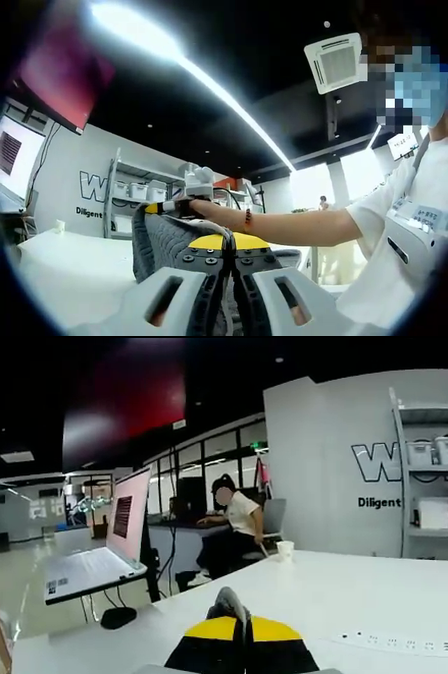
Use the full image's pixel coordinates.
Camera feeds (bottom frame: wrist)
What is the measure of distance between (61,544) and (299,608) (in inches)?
138.87

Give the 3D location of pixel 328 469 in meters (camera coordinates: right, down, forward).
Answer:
(1.263, -0.467, 2.365)

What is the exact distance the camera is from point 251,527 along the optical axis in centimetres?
211.6

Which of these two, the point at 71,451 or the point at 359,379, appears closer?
the point at 71,451

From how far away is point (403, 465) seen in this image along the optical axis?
1.33 m

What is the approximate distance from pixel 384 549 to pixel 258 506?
1613 millimetres

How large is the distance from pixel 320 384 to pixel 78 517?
186.81 inches

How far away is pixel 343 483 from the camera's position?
2281 millimetres

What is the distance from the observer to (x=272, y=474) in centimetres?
278.1

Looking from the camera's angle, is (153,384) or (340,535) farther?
(340,535)

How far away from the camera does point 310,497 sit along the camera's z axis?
98.79 inches

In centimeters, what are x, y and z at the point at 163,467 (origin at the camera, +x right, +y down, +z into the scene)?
(-161.4, -101.4, 546.1)

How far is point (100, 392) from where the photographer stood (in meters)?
0.50

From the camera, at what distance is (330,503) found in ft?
7.84

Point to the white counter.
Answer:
(431,600)

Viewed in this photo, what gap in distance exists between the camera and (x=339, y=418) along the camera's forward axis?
7.290 ft

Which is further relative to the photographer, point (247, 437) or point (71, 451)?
point (247, 437)

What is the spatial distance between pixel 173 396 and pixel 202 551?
5.956 feet
